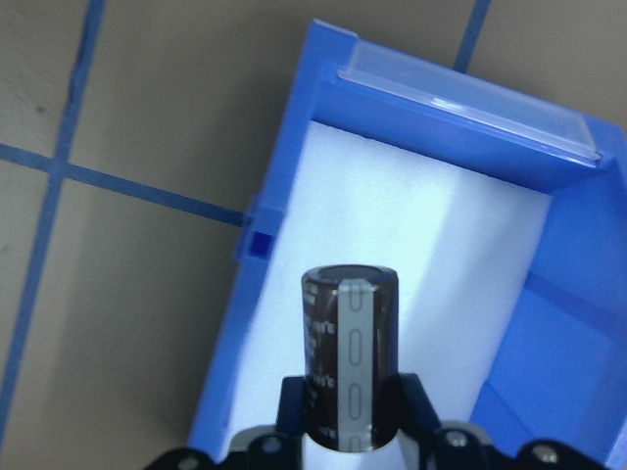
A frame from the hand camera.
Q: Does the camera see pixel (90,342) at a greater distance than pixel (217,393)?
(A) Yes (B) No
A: A
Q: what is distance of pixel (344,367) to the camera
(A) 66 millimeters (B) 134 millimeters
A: B
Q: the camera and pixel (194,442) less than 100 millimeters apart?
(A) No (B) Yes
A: A
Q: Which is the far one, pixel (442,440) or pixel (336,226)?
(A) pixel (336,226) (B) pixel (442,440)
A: A
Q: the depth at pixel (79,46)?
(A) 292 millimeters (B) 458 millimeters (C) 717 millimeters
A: A
